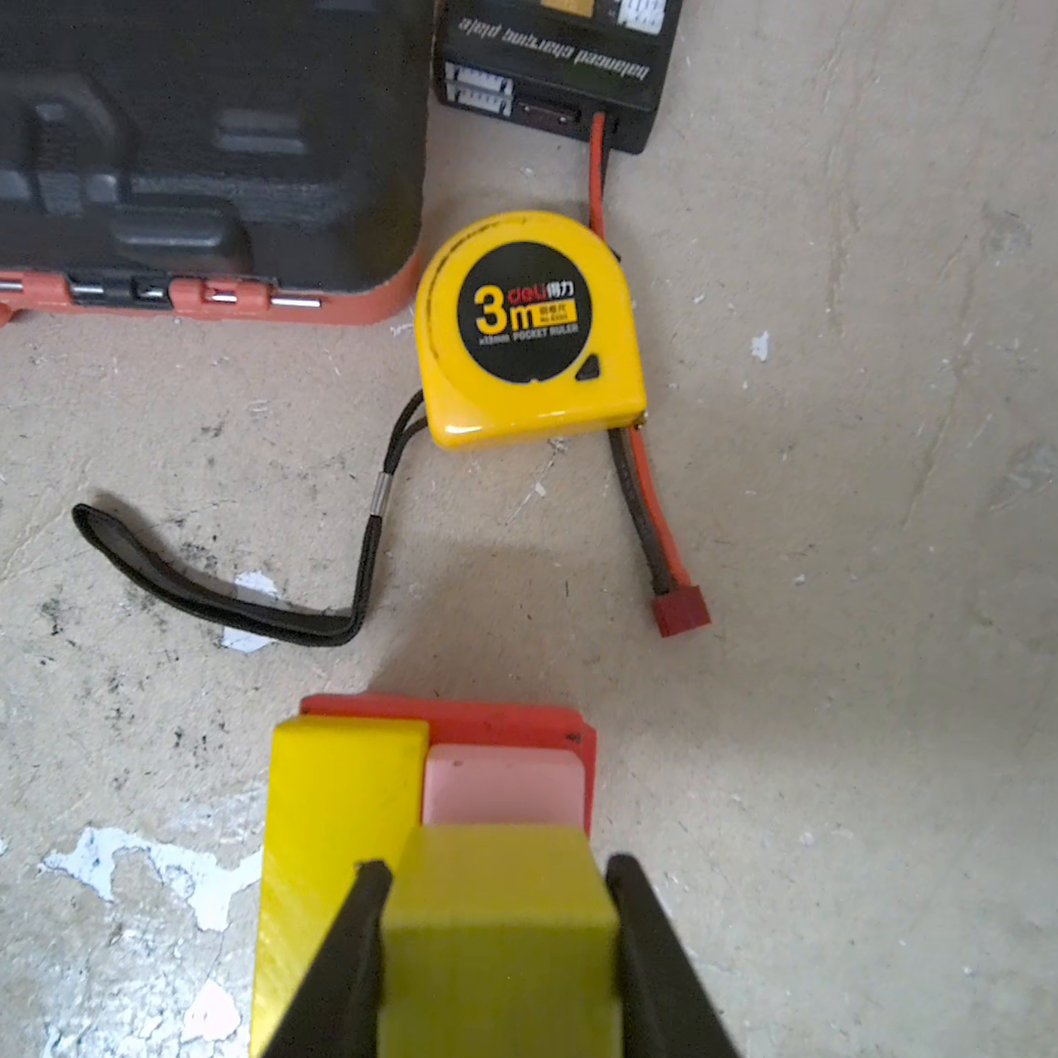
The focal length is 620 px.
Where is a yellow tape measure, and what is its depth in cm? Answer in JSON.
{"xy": [529, 357], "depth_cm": 15.9}
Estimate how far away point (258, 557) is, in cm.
17.7
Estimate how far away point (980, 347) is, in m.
0.189
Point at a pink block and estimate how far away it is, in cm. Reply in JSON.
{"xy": [486, 785], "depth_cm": 11.4}
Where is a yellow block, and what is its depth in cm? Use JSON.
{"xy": [346, 765], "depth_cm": 11.5}
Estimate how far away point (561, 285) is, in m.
0.160
